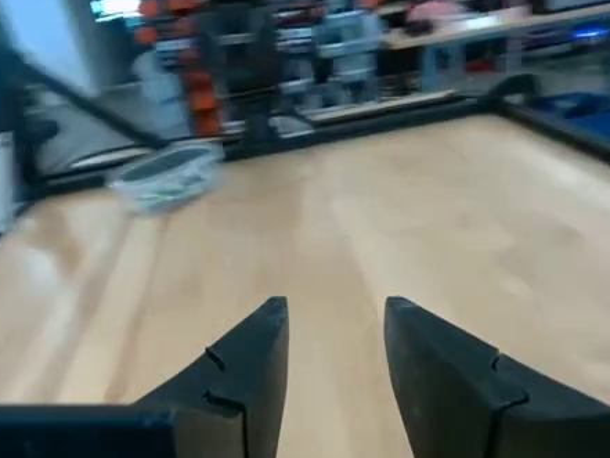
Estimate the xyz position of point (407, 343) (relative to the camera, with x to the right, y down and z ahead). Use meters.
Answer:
(0.020, 0.023, 0.089)

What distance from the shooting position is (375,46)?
2133mm

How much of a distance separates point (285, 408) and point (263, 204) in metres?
0.303

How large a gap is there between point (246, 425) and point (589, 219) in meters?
0.433

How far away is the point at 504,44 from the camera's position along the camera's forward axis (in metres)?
4.057

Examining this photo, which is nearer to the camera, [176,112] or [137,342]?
[137,342]

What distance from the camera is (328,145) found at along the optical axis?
0.698 metres

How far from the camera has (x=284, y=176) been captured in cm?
60.9

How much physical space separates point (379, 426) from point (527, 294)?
0.516 feet

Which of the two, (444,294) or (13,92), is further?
(13,92)

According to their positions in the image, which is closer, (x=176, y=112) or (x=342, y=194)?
(x=342, y=194)

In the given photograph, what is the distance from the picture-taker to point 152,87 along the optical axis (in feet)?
8.278

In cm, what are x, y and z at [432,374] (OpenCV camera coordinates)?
(2.2, 2.5, 7.8)

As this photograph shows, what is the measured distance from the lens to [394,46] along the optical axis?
2.207 metres

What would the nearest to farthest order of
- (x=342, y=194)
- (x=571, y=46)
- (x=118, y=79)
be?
1. (x=342, y=194)
2. (x=571, y=46)
3. (x=118, y=79)

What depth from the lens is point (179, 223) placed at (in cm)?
52.1

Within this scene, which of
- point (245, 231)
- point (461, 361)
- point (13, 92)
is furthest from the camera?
point (13, 92)

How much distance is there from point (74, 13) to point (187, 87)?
276.8cm

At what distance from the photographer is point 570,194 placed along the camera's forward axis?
0.447m

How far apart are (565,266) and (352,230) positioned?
18.5 centimetres

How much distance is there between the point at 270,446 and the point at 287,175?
21.53 inches

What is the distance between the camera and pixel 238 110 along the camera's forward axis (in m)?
0.673

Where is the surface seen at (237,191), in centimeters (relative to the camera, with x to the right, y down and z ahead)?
(-8.9, -4.8, 58.4)
